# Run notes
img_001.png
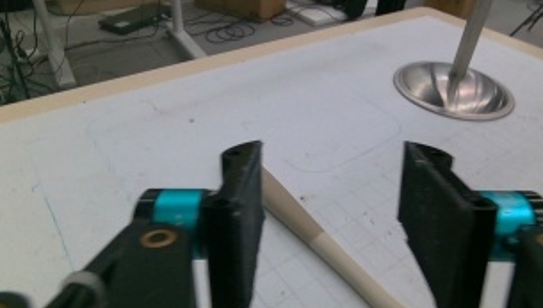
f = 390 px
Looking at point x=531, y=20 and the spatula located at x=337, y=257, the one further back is point x=531, y=20.
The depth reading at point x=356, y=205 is 32 centimeters.
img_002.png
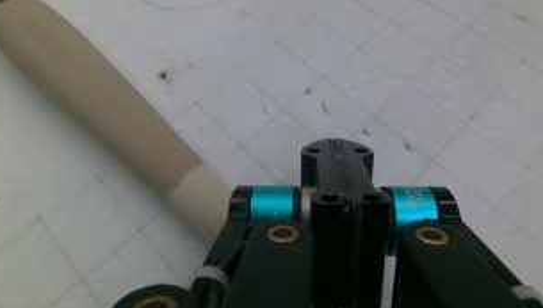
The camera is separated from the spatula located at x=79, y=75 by 13 centimeters.
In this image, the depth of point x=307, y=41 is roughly 15 centimeters.
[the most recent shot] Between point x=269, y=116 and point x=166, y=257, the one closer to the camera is point x=166, y=257.
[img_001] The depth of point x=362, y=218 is 31 centimeters.
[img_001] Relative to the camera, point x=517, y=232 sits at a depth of 7 centimeters.
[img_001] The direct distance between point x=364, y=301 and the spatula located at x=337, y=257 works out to 4 centimeters.
